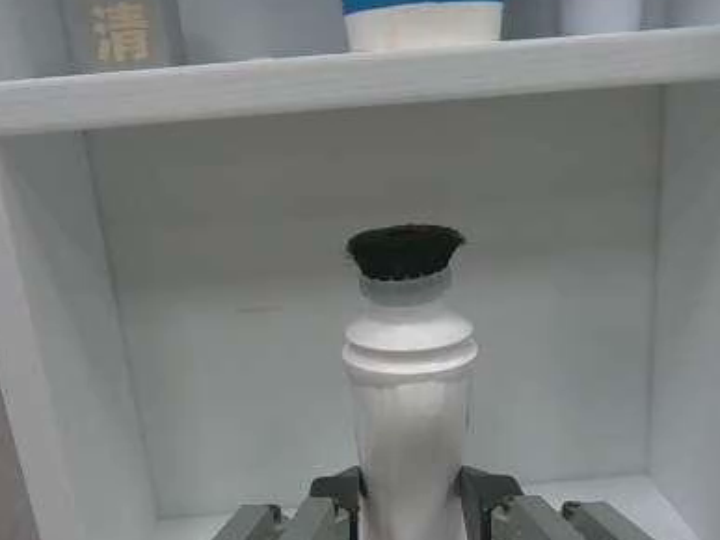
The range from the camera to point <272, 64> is 24.6 cm.
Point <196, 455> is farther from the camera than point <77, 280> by 6.9 cm.
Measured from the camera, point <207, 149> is 34.2 cm away.
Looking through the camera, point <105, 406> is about 32.3 cm away.
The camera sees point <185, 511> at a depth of 38.4 cm.
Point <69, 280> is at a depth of 30.0 cm.
